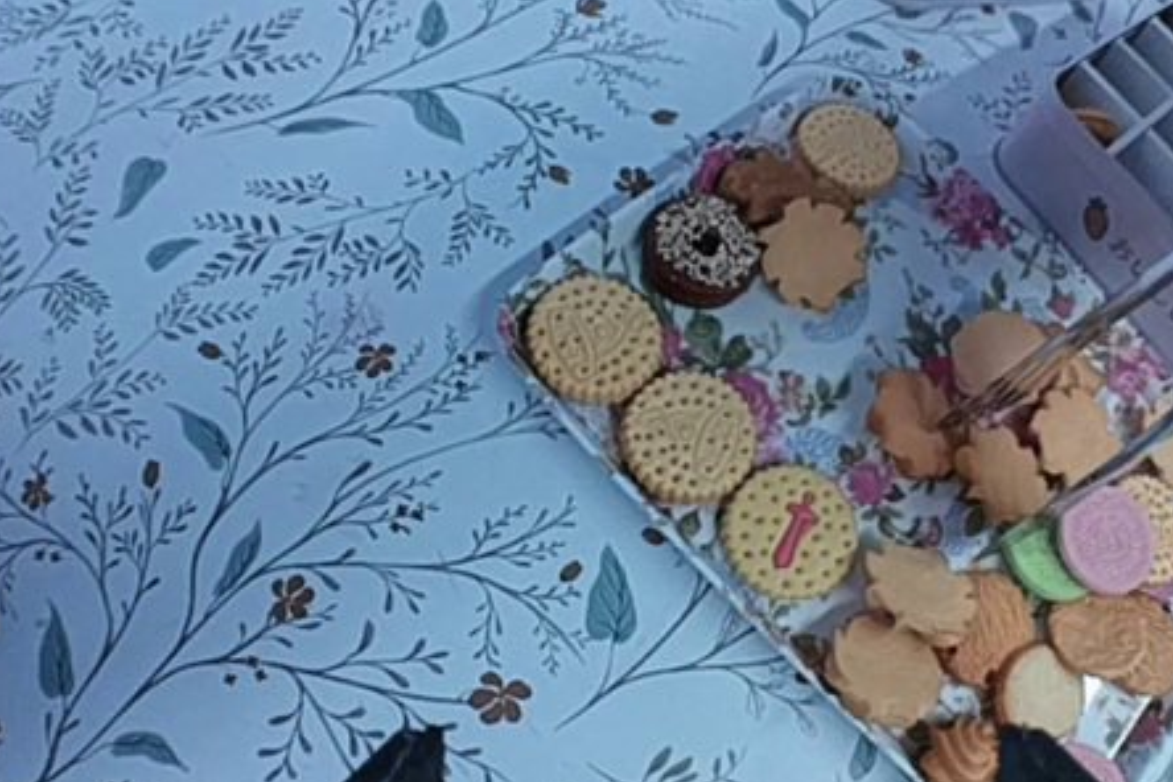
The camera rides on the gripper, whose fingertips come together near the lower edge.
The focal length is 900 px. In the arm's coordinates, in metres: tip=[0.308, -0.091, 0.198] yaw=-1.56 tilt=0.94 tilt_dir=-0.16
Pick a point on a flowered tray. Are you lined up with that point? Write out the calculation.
Flowered tray: pixel (952, 249)
Spot straight below the gripper: (581, 761)
Error right in the picture ≈ 0.149 m
Error up in the picture ≈ 0.210 m
Picture right, in the arm's axes = (cos(yaw), sin(yaw)) = (cos(-1.56), sin(-1.56)) = (0.011, -1.000)
Picture up, in the arm's axes = (-sin(yaw), cos(yaw)) = (1.000, 0.011)
Move = error right * picture right + error up * picture up = 0.149 * (0.011, -1.000) + 0.210 * (1.000, 0.011) = (0.212, -0.147) m
Goal = tip + move = (0.308, -0.091) + (0.212, -0.147) = (0.520, -0.238) m
Distance to move = sqrt(0.212^2 + (-0.147)^2) = 0.258 m
Lined up (within 0.02 m)? 0.258 >= 0.02, so no
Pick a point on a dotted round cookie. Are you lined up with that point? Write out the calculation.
Dotted round cookie: pixel (688, 429)
Spot straight below the gripper: (581, 761)
Error right in the picture ≈ 0.031 m
Error up in the picture ≈ 0.114 m
Picture right, in the arm's axes = (cos(yaw), sin(yaw)) = (cos(-1.56), sin(-1.56)) = (0.011, -1.000)
Picture up, in the arm's axes = (-sin(yaw), cos(yaw)) = (1.000, 0.011)
Move = error right * picture right + error up * picture up = 0.031 * (0.011, -1.000) + 0.114 * (1.000, 0.011) = (0.114, -0.030) m
Goal = tip + move = (0.308, -0.091) + (0.114, -0.030) = (0.422, -0.121) m
Distance to move = sqrt(0.114^2 + (-0.030)^2) = 0.118 m
Lined up (within 0.02 m)? 0.118 >= 0.02, so no
